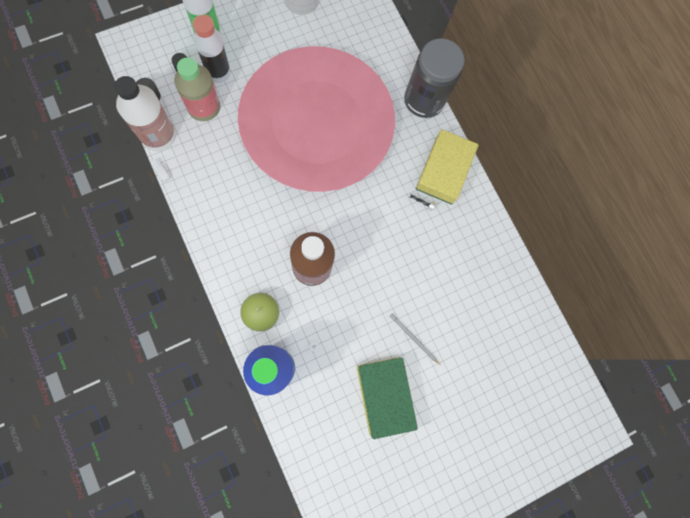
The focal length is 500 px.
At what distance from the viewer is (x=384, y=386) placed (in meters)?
0.75

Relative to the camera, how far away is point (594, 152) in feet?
3.55

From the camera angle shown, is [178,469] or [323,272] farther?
[178,469]

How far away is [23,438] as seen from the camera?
1408 mm

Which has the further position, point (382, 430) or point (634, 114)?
point (634, 114)

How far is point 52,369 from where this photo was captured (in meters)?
1.45

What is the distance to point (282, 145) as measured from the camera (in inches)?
33.39

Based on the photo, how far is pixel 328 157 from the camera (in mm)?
850

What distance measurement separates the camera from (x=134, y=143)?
63.08 inches

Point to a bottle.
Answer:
(144, 114)

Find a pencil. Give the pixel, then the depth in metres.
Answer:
[414,338], 0.796 metres

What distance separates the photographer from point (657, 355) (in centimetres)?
117.0

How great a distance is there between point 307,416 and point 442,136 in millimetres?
506

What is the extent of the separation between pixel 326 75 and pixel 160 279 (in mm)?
921

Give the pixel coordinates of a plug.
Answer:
(160, 170)

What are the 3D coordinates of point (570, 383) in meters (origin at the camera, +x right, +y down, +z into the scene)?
(0.366, 0.202, 0.807)

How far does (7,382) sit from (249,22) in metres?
1.24

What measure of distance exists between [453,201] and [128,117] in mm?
521

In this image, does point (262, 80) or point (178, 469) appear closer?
point (262, 80)

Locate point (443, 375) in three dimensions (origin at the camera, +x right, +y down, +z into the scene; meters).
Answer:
(0.158, 0.187, 0.795)
